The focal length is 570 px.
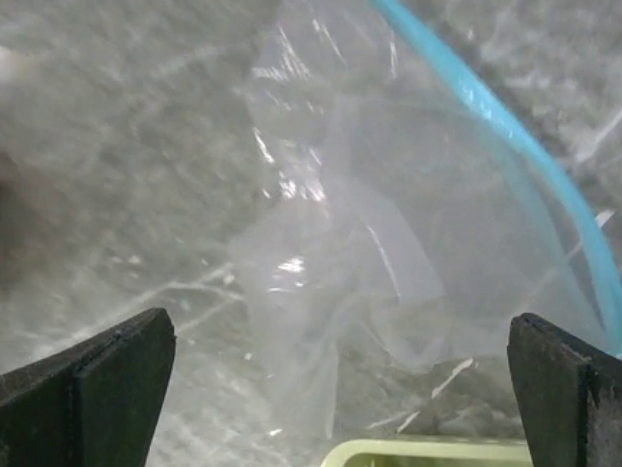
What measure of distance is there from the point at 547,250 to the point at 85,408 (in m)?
0.27

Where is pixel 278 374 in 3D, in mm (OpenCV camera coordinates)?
(-19, 83, 335)

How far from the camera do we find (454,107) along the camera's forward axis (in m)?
0.33

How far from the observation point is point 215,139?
14.82 inches

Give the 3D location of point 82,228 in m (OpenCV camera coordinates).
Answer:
(-0.151, -0.003, 0.391)

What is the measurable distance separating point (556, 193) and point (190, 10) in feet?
0.89

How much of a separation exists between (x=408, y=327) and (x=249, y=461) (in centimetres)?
12.1

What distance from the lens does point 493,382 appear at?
0.30 metres

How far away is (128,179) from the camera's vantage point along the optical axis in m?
0.39

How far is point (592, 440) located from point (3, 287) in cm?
40.1

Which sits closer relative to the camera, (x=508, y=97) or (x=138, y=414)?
(x=138, y=414)

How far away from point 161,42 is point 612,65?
11.46 inches

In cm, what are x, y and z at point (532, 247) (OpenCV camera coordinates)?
(12.4, 0.8, 30.8)

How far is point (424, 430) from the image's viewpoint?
306 millimetres

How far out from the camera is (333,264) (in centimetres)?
33.8

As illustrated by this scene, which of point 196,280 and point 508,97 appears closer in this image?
point 508,97

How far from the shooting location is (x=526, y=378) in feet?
0.42

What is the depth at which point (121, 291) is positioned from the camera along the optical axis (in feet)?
1.23

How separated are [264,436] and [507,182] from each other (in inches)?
8.04

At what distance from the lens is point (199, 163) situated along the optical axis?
37.6cm

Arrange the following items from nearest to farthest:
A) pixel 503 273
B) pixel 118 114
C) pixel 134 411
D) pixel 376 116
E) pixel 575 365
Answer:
pixel 575 365 → pixel 134 411 → pixel 503 273 → pixel 376 116 → pixel 118 114

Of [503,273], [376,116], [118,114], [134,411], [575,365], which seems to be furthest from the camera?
[118,114]

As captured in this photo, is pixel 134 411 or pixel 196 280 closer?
pixel 134 411
